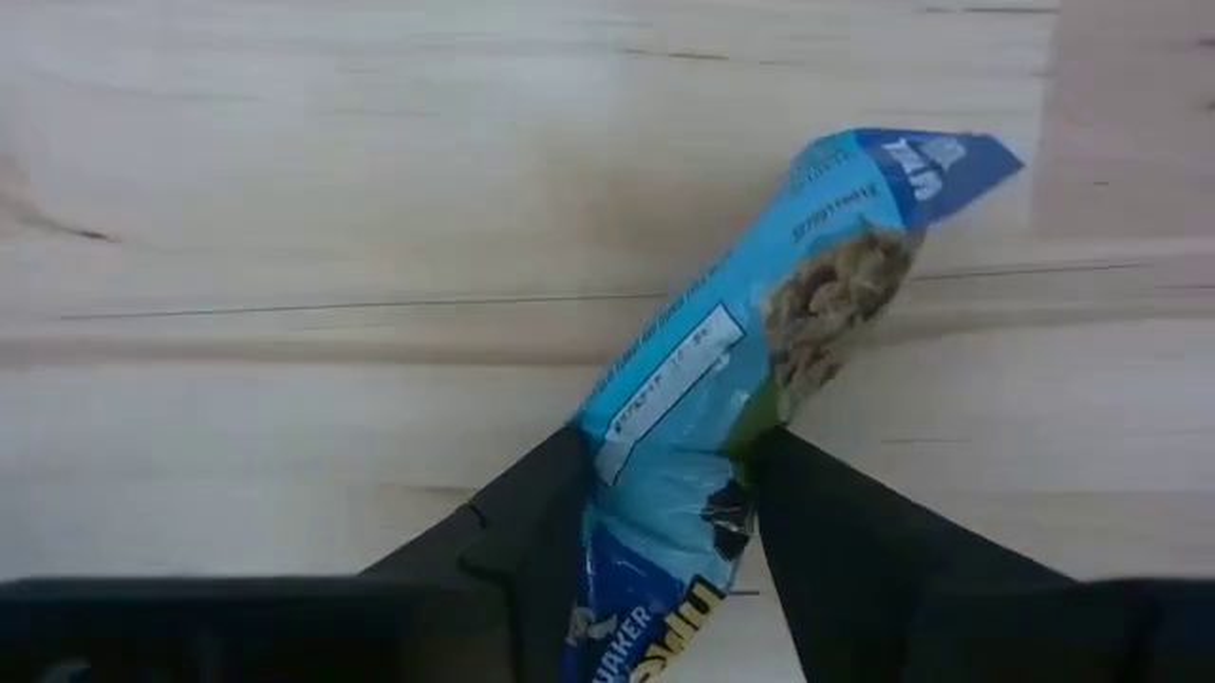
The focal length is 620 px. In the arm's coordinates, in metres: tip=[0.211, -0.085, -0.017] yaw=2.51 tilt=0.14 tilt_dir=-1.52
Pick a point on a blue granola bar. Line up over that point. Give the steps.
Blue granola bar: at (760, 361)
Spot straight below the gripper: (667, 448)
Offset right in the image ≈ 0.012 m
Offset up in the image ≈ 0.022 m
Image right, in the arm's axes = (cos(yaw), sin(yaw)) = (cos(2.51), sin(2.51)) = (-0.807, 0.590)
Image up, in the arm's axes = (-sin(yaw), cos(yaw)) = (-0.590, -0.807)
Move = offset right × image right + offset up × image up = 0.012 × (-0.807, 0.590) + 0.022 × (-0.590, -0.807) = (-0.023, -0.011) m
Goal = tip + move = (0.211, -0.085) + (-0.023, -0.011) = (0.188, -0.096) m
Distance to move = √((-0.023)² + (-0.011)²) = 0.025 m
Lined up to begin with (within 0.02 m)? 0.025 ≥ 0.02, so no
